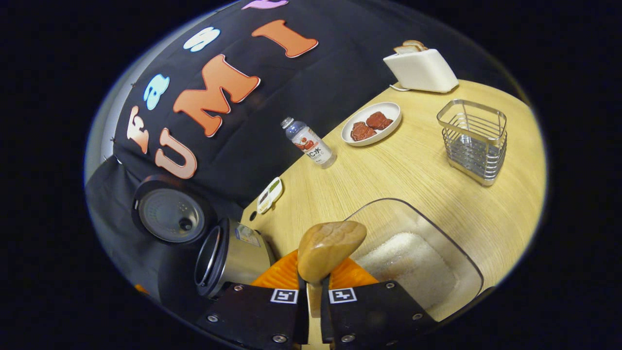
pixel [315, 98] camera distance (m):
0.563
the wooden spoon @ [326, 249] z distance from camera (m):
0.079
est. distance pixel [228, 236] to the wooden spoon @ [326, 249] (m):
0.238
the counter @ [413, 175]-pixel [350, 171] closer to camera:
counter @ [413, 175]
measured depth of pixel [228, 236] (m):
0.236
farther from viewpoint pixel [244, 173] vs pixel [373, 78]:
pixel [244, 173]
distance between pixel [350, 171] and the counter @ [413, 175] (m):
0.169
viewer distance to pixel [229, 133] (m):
0.594
